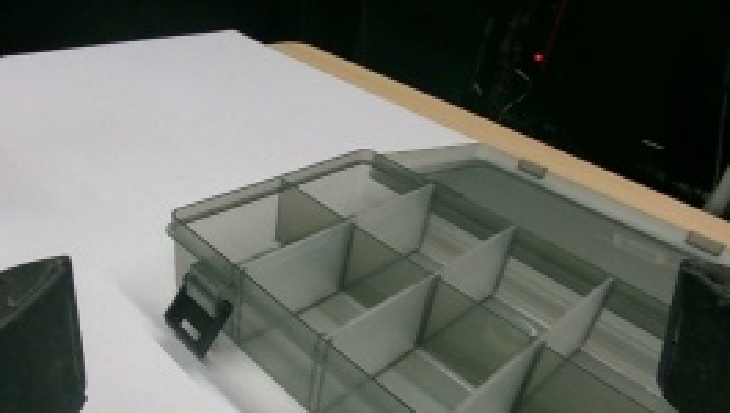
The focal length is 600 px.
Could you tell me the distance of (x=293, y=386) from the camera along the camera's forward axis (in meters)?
0.225

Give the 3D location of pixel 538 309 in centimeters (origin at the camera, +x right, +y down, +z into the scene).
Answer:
(8.4, 5.0, 29.5)

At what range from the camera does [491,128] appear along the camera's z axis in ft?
1.852

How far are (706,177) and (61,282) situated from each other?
6.371 feet

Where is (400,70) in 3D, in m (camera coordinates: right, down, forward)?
(0.104, -0.412, 1.858)

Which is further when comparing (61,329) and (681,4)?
(681,4)

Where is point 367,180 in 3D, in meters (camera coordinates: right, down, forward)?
(0.001, -0.015, 0.347)

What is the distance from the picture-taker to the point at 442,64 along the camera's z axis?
1.880 m

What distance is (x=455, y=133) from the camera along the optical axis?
19.50 inches

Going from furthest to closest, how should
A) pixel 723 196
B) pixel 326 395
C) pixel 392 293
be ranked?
1. pixel 723 196
2. pixel 392 293
3. pixel 326 395

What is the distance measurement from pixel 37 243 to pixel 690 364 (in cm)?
28.9

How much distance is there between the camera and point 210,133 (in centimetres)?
42.8

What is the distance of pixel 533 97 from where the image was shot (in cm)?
204.5

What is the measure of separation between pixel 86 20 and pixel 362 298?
30.92 inches

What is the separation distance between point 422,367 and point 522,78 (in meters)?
1.878

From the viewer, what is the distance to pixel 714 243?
366 millimetres

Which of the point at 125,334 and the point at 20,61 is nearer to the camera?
the point at 125,334

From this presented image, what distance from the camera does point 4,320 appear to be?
0.065 meters

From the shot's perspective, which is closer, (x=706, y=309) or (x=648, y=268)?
(x=706, y=309)

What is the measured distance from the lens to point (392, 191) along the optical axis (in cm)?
34.6

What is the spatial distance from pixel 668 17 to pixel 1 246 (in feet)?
6.007

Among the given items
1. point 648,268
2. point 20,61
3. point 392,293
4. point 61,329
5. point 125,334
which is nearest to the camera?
point 61,329

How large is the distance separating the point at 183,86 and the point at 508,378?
0.388m
